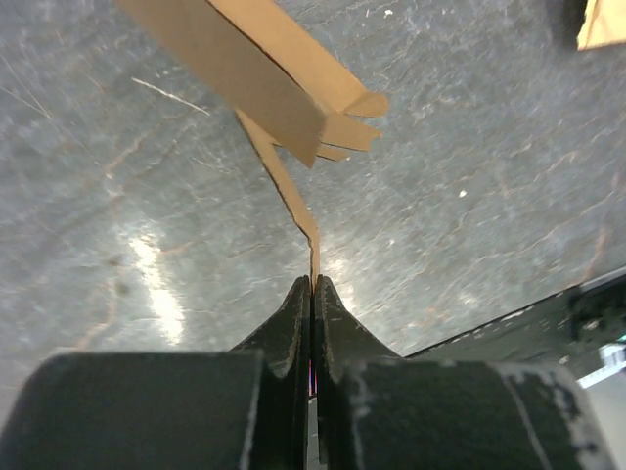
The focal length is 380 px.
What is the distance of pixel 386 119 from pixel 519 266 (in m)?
0.232

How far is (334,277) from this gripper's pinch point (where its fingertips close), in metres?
0.239

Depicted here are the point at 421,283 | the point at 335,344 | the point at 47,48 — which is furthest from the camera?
the point at 421,283

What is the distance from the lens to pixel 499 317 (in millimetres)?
442

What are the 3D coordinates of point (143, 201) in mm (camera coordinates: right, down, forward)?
(-156, -31, 338)

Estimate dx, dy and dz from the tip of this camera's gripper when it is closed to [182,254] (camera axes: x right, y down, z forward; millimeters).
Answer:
(-122, -3, 200)

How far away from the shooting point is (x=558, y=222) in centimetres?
45.7

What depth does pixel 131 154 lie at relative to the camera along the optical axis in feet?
1.094

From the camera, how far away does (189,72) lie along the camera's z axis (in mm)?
344

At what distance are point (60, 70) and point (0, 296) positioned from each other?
7.64 inches

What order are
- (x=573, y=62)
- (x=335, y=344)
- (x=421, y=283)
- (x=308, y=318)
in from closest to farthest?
(x=335, y=344), (x=308, y=318), (x=421, y=283), (x=573, y=62)

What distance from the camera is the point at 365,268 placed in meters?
0.395

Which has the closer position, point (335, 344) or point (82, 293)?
point (335, 344)

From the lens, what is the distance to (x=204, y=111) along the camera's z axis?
0.347m

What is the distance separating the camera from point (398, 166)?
39.9 cm

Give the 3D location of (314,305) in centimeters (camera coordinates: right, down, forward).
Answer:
(-0.1, 2.0, 11.4)

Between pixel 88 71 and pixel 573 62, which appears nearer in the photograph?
pixel 88 71

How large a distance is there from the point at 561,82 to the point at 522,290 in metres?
0.249

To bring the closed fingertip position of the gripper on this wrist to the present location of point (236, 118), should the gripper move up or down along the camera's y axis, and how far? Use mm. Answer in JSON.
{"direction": "up", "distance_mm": 128}

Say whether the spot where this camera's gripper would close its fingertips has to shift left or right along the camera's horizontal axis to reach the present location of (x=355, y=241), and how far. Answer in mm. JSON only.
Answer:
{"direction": "right", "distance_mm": 39}

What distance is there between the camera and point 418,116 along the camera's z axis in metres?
0.402

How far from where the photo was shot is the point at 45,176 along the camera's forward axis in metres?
0.318

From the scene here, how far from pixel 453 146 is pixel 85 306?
15.44 inches

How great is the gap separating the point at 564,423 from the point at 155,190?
0.356 m

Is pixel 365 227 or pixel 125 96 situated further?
pixel 365 227

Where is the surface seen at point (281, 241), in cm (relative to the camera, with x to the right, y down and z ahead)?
(-3.7, 0.5, 37.2)

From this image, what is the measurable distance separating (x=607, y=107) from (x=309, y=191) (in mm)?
394
